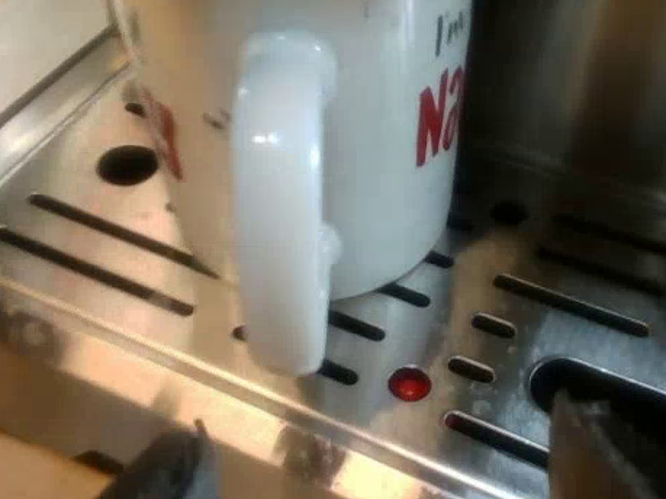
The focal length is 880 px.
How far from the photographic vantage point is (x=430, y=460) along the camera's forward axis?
19.4 cm

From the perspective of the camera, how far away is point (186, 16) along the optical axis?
0.17 meters

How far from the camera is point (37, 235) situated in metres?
0.24

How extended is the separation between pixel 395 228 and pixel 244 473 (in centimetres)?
6.9

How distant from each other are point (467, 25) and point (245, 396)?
0.10m

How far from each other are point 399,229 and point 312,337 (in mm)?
62

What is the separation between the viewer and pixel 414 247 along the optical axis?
9.10 inches

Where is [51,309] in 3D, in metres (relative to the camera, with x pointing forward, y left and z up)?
(0.226, 0.070, -0.015)

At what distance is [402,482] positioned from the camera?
19.1 cm

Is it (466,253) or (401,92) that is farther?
(466,253)

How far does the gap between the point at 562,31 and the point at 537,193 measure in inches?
1.81

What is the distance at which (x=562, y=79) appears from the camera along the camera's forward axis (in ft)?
0.80

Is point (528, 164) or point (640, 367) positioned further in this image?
point (528, 164)

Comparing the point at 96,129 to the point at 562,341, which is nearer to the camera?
the point at 562,341

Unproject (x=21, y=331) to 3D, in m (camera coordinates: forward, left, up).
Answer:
(0.222, 0.077, -0.020)

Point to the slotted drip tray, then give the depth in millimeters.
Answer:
(21, 300), 228 millimeters

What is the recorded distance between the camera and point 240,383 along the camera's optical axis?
208 mm

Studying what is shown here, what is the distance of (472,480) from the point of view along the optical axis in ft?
0.62
